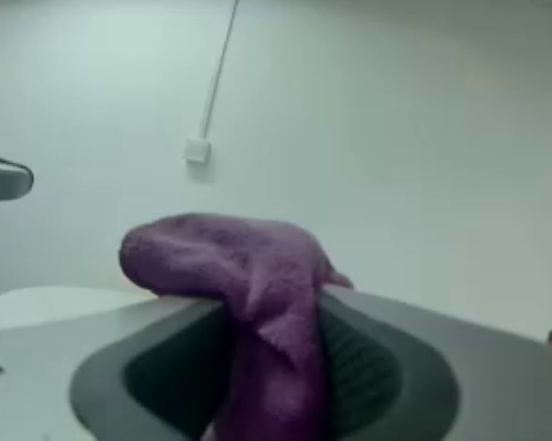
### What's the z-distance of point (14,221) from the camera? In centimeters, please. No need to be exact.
around 108 centimetres

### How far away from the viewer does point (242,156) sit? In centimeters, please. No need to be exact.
around 106 centimetres

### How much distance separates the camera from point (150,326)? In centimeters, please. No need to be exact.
around 8 centimetres

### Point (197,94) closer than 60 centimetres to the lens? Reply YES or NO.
NO

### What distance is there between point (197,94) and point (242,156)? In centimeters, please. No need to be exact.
around 33 centimetres

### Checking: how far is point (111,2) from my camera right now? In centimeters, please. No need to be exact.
around 102 centimetres

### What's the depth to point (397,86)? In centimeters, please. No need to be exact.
around 105 centimetres

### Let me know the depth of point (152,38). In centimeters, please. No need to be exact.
around 103 centimetres

